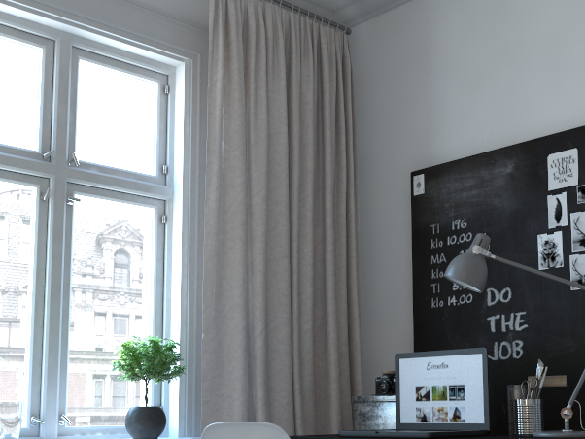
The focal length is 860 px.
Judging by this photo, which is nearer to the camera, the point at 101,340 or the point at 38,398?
the point at 38,398

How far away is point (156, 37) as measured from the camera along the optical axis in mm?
3719

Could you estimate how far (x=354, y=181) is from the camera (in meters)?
4.05

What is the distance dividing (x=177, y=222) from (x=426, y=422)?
1.34 metres

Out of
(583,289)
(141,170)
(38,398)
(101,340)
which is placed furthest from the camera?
(141,170)

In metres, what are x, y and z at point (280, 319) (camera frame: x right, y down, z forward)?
(-0.05, 0.42, 3.59)

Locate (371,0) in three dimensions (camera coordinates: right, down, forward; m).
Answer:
(0.38, -1.04, 4.18)

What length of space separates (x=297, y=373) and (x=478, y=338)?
0.76m

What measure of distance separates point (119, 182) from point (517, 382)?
1.79m

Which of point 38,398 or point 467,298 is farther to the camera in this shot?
point 467,298

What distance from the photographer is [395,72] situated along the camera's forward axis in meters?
4.11

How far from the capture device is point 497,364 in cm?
334

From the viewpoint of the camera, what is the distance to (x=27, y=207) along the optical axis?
3.36 meters

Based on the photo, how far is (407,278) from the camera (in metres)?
3.85

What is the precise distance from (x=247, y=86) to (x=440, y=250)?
108 cm

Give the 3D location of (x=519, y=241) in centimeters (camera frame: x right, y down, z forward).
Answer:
(90, 8, 335)

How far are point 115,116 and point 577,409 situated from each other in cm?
219

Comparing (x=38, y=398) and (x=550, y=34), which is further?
(x=550, y=34)

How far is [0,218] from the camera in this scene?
3287 mm

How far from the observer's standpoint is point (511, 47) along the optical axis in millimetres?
3604

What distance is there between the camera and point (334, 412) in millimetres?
3615

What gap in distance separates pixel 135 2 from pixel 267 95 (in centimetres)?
65

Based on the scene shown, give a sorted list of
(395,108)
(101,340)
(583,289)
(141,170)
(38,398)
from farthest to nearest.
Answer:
(395,108)
(141,170)
(101,340)
(38,398)
(583,289)
